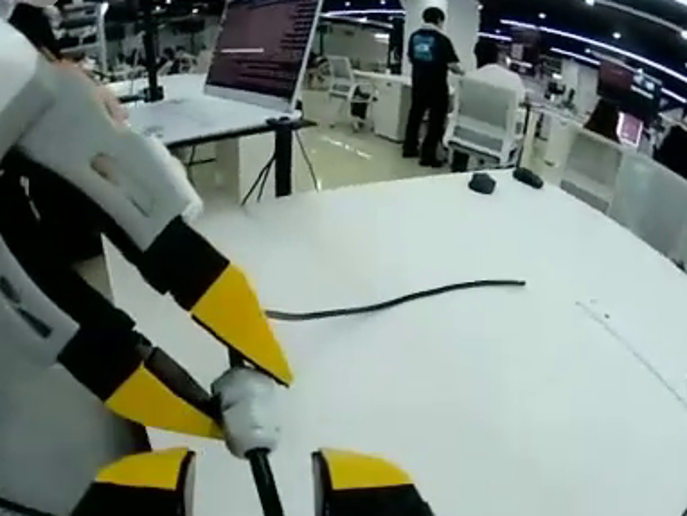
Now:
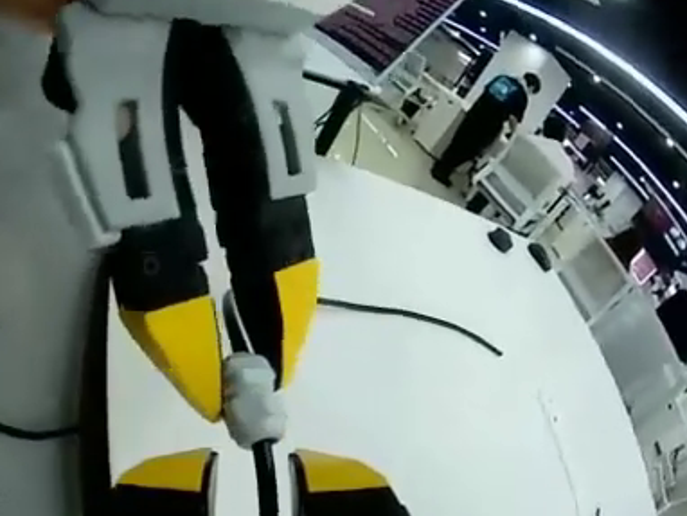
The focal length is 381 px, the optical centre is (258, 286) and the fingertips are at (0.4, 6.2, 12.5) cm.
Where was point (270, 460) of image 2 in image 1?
[267, 470]
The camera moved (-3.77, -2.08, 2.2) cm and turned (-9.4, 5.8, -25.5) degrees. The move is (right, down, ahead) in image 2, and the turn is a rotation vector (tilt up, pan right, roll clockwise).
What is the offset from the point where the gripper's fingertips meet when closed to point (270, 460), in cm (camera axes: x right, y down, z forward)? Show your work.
In image 1: (267, 470)
Lens distortion: large, but it has little effect on this depth
Corrected for the turn = (267, 470) rotated by (9.4, -5.8, 25.5) degrees = (167, 380)
Disparity in x = 167 - 270 = -103 px
Pixels from centre = 167 - 258 = -91 px
Depth = (focal length * move right - pixels from centre * move ahead) / disparity = (381 * (-3.77) - (-91) * 2.2) / (-103) = (-1436.37 - (-200.2)) / (-103) = -1236.17 / (-103) = 12.0 cm
Right of the camera ~ 0.4 cm
Down from the camera ~ 5.9 cm
From the fingertips = (right, down, depth) - fingertips = (0.4, 5.9, 12.0) - (0.4, 6.2, 12.5) = (0.0, -0.3, -0.5) cm
If I closed now, would that point be between the fingertips? yes
